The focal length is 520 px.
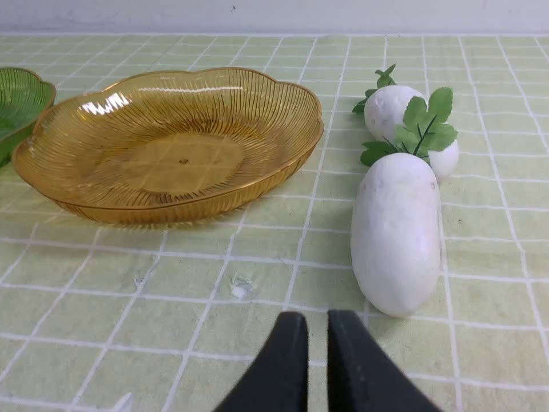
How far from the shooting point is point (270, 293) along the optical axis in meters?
0.326

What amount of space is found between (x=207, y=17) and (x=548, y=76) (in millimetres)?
484

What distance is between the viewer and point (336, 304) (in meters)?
0.314

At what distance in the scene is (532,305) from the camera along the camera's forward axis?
300 millimetres

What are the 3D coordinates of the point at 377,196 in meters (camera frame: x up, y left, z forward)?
(0.006, -0.064, 0.319)

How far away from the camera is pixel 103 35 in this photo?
2.713ft

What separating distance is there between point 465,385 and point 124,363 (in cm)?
18.3

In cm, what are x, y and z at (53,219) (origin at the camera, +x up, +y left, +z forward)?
(-1.1, 17.0, 41.1)

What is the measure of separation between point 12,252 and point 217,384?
0.199 metres

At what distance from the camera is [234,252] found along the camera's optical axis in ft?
1.187

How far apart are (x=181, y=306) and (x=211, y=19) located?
58.6 cm

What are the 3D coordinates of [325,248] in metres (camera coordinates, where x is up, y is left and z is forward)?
(-0.030, -0.035, 0.359)

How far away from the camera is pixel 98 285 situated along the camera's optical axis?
1.138 ft

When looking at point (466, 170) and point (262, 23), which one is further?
point (262, 23)

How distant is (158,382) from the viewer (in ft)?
0.917

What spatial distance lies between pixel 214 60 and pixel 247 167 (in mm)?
302

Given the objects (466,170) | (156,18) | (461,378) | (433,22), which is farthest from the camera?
(156,18)

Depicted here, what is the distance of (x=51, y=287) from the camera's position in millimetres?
348

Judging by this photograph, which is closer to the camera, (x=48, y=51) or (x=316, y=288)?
(x=316, y=288)

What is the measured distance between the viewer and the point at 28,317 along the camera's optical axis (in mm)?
327

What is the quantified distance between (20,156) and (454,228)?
337 millimetres

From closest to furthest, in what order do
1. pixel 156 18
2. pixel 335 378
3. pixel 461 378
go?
1. pixel 335 378
2. pixel 461 378
3. pixel 156 18

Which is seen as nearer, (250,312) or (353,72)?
(250,312)
